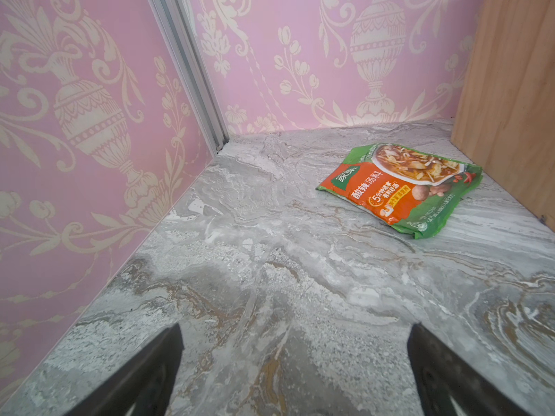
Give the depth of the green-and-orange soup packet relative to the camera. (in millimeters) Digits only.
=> 239
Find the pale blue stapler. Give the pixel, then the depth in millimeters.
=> not in this picture
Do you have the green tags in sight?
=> no
